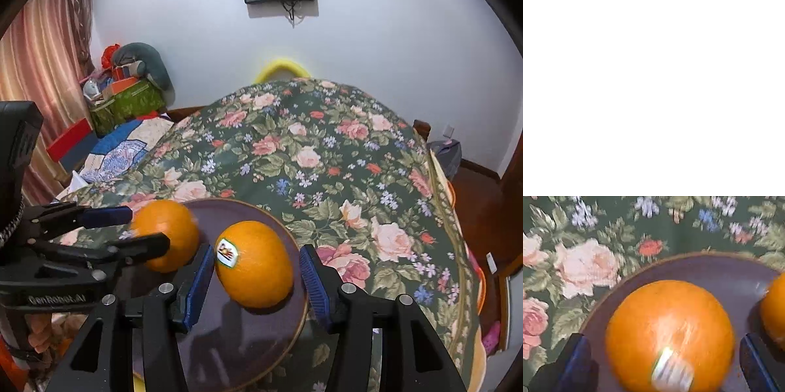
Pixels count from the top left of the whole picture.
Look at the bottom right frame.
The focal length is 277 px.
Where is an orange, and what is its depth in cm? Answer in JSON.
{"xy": [669, 343], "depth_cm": 11.2}
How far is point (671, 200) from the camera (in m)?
0.26
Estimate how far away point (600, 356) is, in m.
0.15
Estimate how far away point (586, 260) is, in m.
0.21
